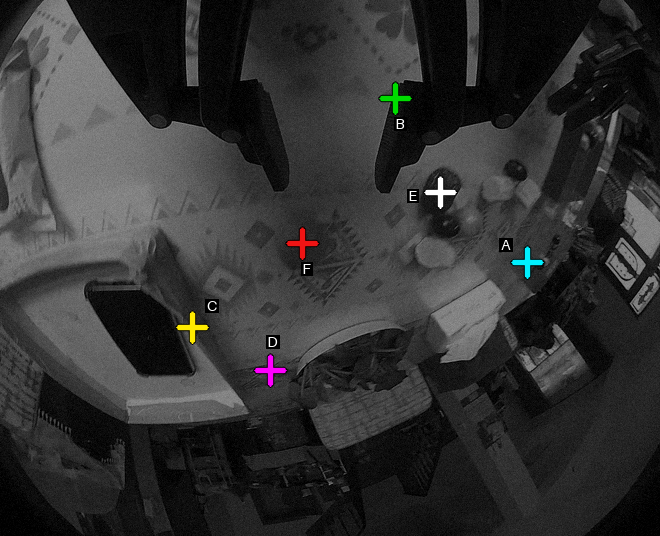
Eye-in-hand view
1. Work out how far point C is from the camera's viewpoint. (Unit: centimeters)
15.1cm.
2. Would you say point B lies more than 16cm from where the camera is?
No.
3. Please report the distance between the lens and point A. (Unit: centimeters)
48.4cm.
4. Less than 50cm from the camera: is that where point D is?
Yes.
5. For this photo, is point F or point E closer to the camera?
Point F.
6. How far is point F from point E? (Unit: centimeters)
11.8cm.
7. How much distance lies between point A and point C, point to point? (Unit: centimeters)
66.1cm.
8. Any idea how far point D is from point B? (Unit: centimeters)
35.6cm.
